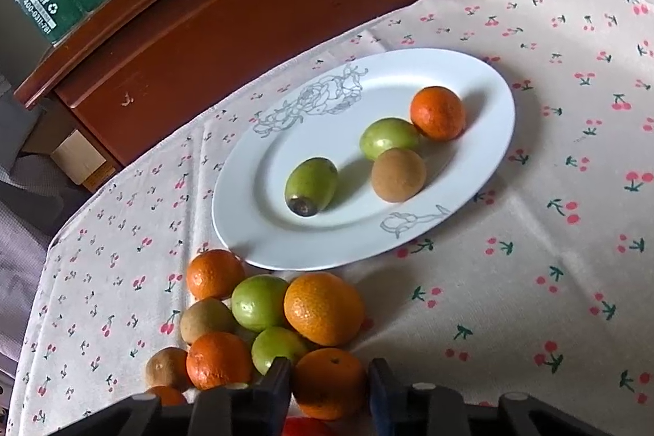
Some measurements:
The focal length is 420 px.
Q: How wide do my fingers need to spread to hold the orange located at (325,308)? Tell me briefly.
A: I'd put it at 3.5 cm.
Q: To pick up the green fruit located at (312,182), how wide is it across? Tell me briefly.
A: Approximately 2.7 cm.
Q: What's the depth of the cherry-print cloth located at (612,277) in this frame? Tell me briefly.
A: Looks like 14.2 cm.
Q: What's the range from the camera to the orange located at (325,308)? Tell me briefly.
A: Close to 17.2 cm.
